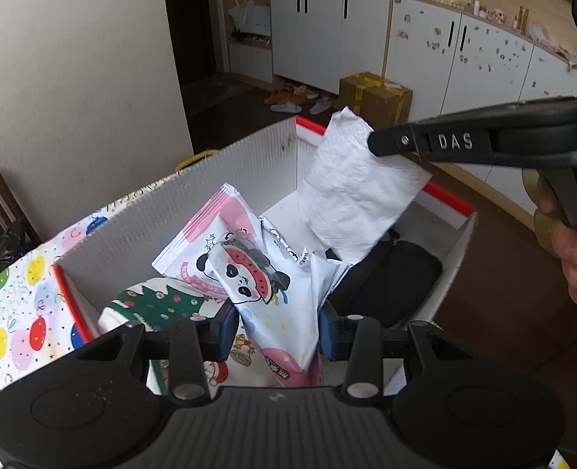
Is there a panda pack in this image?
yes
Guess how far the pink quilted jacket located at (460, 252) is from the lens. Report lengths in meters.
I can't tell, because I don't see any pink quilted jacket.
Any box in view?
yes
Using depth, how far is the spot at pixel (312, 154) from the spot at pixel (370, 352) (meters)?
Best guess: 0.270 m.
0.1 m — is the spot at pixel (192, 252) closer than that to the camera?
no
